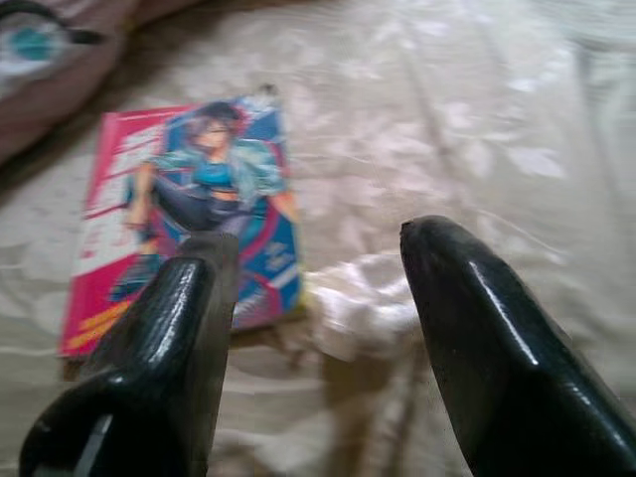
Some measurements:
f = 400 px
> Depth reading at the spot at pixel (x=83, y=93) in centimeters?
32.4
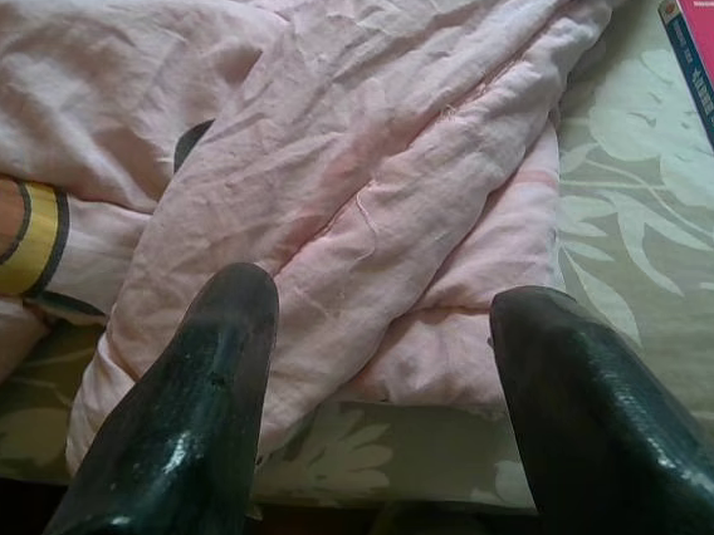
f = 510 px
> Depth reading at the spot at pixel (x=587, y=300) in centimeters?
24.3
